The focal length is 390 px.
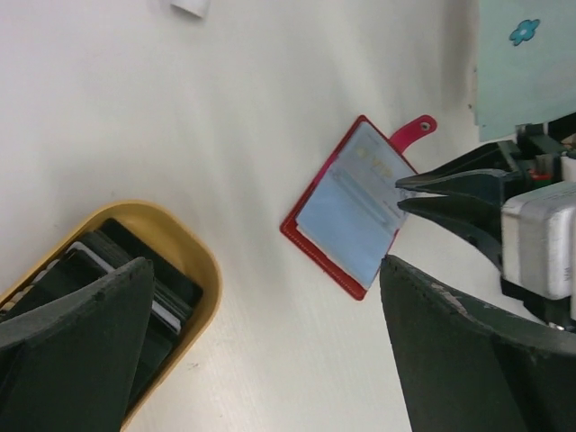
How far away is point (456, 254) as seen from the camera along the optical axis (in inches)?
17.20

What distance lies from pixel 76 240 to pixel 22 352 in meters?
0.194

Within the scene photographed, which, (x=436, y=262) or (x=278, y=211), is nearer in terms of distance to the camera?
(x=278, y=211)

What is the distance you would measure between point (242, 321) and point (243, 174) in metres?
0.121

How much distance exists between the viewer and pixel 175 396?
27.2 cm

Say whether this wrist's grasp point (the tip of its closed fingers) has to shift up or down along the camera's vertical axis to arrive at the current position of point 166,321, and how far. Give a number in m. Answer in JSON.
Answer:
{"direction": "down", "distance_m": 0.049}

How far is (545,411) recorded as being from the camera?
6.2cm

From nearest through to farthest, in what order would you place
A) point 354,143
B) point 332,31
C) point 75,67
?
point 75,67 < point 354,143 < point 332,31

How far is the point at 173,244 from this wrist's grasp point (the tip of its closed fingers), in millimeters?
152

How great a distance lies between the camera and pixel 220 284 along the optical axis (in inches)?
10.25

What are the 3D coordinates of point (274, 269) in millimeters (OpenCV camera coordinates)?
(-11, 45, 327)

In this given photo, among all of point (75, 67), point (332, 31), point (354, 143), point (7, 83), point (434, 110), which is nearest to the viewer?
point (7, 83)

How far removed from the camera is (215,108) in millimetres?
328

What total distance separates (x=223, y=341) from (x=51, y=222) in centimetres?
14.9

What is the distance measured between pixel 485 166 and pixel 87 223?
267 mm

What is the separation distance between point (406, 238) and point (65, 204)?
0.311 m

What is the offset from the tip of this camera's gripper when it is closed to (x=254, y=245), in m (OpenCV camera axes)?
(-0.020, 0.005, 0.173)

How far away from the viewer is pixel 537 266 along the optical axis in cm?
16.6

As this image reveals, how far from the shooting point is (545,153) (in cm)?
21.8

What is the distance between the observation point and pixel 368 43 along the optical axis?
1.412 ft

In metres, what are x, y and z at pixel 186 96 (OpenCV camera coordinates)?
(-0.084, -0.098, 0.317)

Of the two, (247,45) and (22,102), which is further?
(247,45)

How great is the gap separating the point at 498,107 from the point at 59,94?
1.241 feet

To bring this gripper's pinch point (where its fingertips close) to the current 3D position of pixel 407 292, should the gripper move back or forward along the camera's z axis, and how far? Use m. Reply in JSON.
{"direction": "back", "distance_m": 0.029}

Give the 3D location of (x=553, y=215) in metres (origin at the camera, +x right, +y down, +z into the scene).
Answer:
(0.105, 0.000, 0.157)

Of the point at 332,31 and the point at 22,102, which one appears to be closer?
the point at 22,102

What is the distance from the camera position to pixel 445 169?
1.002ft
